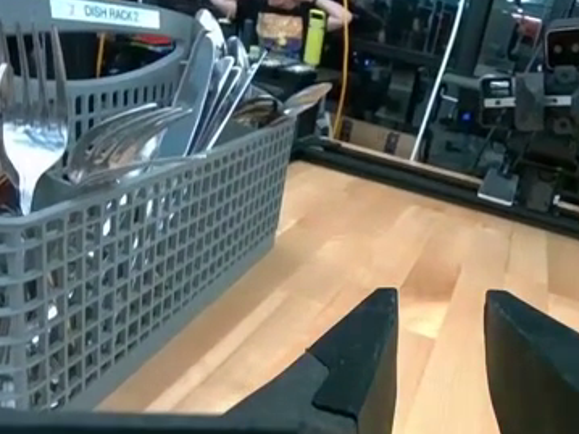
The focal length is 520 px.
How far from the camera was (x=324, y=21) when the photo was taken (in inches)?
104.58

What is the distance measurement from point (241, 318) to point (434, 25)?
3.402 m

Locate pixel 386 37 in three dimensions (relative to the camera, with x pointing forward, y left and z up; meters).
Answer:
(3.458, -0.653, 1.202)

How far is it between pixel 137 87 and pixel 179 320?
17.3 cm

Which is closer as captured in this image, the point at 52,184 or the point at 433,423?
the point at 52,184

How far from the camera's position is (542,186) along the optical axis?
67.7cm

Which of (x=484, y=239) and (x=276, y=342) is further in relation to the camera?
(x=484, y=239)

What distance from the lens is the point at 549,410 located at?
0.066 metres

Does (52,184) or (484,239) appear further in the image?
(484,239)

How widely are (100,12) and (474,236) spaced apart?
0.468 meters

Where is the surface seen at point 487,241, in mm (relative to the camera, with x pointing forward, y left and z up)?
(615, -245, -30)

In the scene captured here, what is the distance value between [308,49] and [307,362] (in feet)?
8.788

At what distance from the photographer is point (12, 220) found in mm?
226

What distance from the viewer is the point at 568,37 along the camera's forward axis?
0.517m

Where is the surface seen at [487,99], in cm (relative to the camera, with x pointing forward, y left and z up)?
(56.9, -22.6, 13.5)

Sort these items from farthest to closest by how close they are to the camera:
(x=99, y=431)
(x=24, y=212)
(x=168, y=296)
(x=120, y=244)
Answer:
(x=168, y=296) → (x=120, y=244) → (x=24, y=212) → (x=99, y=431)

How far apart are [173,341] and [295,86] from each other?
1834 mm

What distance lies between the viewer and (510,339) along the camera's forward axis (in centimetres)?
7.9

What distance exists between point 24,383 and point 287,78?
6.346 ft

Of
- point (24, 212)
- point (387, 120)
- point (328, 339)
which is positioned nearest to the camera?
point (328, 339)

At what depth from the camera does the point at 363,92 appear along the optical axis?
11.796 feet

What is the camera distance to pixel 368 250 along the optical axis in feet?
1.797

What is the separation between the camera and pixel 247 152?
1.353 feet
